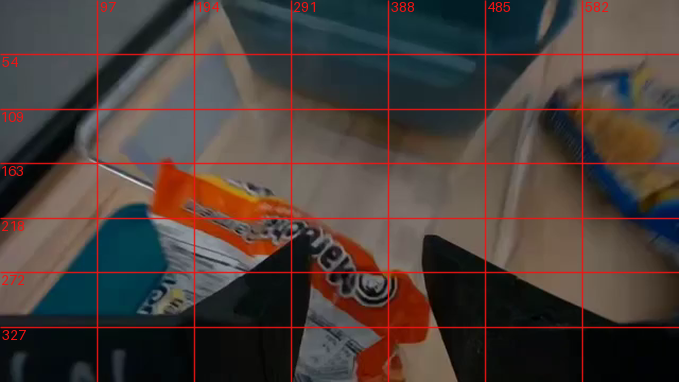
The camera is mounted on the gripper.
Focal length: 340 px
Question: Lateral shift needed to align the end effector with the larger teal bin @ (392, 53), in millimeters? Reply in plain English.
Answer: The left/right displacement of the larger teal bin @ (392, 53) relative to the tool tip is 25mm right.

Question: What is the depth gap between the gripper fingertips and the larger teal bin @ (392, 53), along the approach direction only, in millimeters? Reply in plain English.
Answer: The along-axis distance from the fingertips to the larger teal bin @ (392, 53) works out to 161mm.

